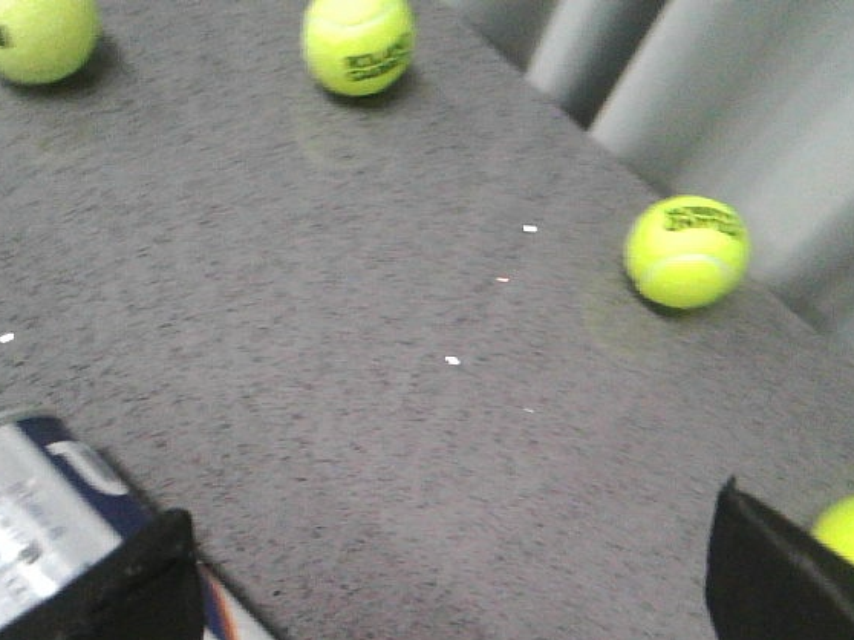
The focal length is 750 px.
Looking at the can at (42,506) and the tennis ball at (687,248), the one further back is the tennis ball.
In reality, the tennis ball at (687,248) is 7 cm wide.
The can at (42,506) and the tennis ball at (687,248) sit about 34 cm from each other.
